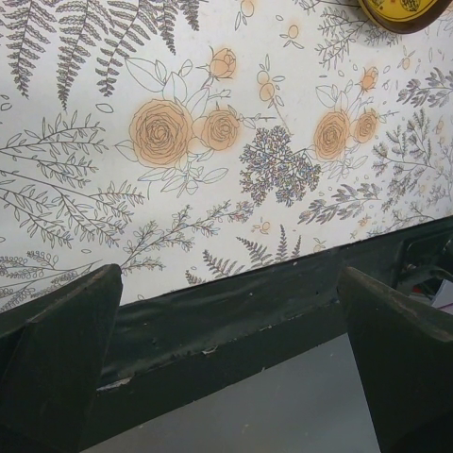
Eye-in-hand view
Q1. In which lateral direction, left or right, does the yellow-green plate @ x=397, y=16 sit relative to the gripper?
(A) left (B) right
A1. (B) right

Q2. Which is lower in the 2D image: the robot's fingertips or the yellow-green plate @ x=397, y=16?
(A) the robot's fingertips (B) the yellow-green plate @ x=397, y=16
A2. (A) the robot's fingertips

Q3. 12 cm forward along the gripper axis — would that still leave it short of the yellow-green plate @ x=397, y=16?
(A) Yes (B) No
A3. (A) Yes

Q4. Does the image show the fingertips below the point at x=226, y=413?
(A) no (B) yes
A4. (A) no

